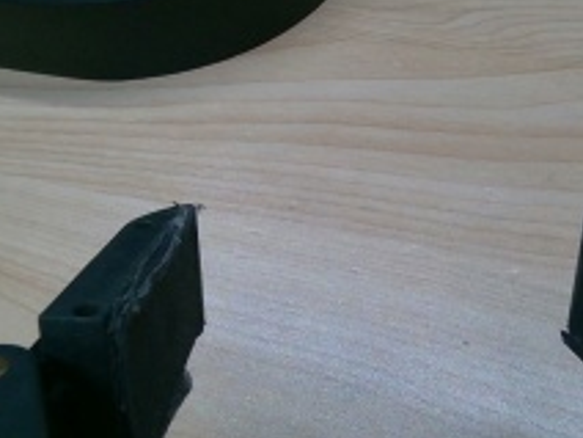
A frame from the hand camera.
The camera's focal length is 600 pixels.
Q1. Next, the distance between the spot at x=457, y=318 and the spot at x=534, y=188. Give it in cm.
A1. 4.6cm

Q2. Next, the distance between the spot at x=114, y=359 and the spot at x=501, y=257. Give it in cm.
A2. 10.3cm

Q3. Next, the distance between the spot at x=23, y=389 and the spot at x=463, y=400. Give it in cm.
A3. 8.8cm

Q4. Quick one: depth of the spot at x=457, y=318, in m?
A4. 0.134m

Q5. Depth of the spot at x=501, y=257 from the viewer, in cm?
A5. 14.2cm

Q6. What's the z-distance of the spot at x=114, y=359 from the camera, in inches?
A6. 2.7in

